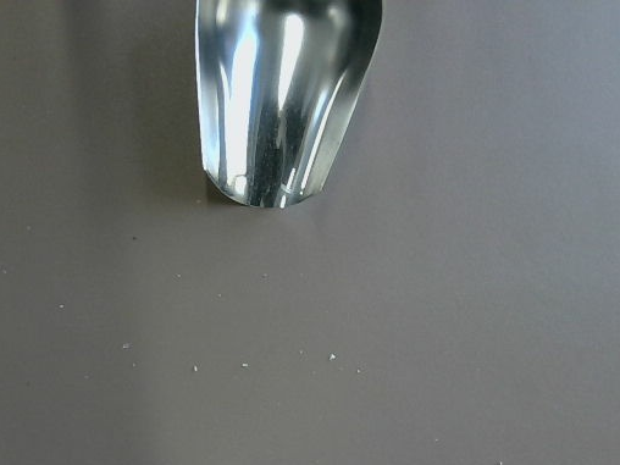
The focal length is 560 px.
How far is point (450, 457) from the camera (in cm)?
33.7
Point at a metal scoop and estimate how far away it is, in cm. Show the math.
Location: (281, 64)
Edges: (199, 103), (355, 103)
Span in pixels = 355 - 199 = 156 px
Real span ≈ 8.3 cm
Depth = focal length · real span / span in pixels = 560 · 8.3 / 156 = 29.8 cm
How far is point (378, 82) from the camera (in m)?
0.331
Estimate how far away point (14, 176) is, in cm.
32.1
